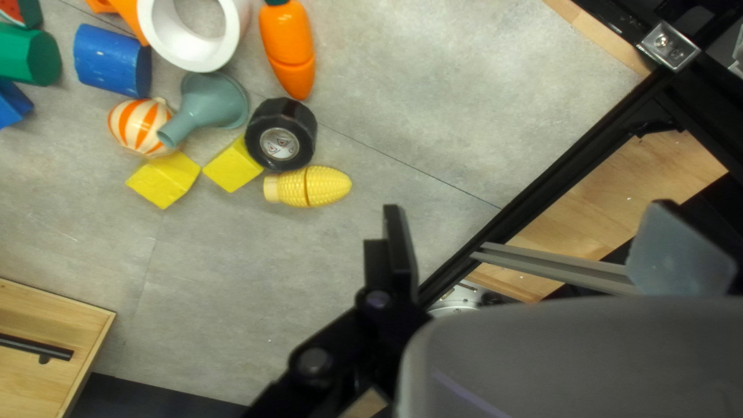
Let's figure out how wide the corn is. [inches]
1.4 inches.
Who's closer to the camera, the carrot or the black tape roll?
The carrot.
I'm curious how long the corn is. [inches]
3.1 inches.
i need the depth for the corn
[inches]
14.3 inches.
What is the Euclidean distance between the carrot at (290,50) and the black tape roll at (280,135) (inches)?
2.8 inches.
